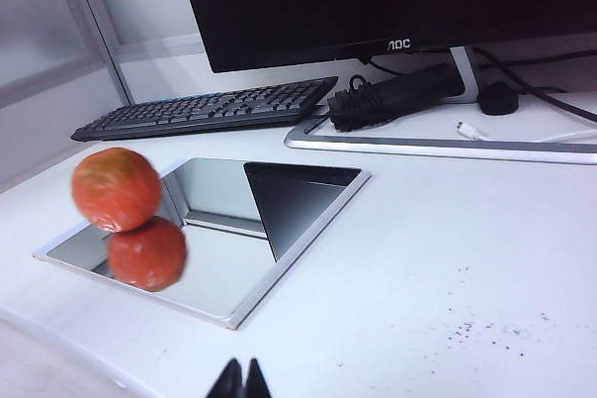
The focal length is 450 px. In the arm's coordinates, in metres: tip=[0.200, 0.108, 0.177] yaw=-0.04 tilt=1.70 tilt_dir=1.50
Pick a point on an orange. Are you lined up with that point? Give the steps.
Orange: pixel (116, 189)
Where the gripper would land, going straight down: below the image
Error right in the image ≈ -0.153 m
Error up in the image ≈ 0.272 m
Image right, in the arm's axes = (cos(yaw), sin(yaw)) = (cos(-0.04), sin(-0.04)) = (0.999, -0.040)
Image up, in the arm's axes = (-sin(yaw), cos(yaw)) = (0.040, 0.999)
Move = error right · image right + error up · image up = -0.153 · (0.999, -0.040) + 0.272 · (0.040, 0.999) = (-0.142, 0.278) m
Target = tip + move = (0.200, 0.108) + (-0.142, 0.278) = (0.058, 0.386) m
Length of the move = √((-0.142)² + 0.278²) = 0.312 m
Lined up (within 0.02 m)? 0.312 ≥ 0.02, so no
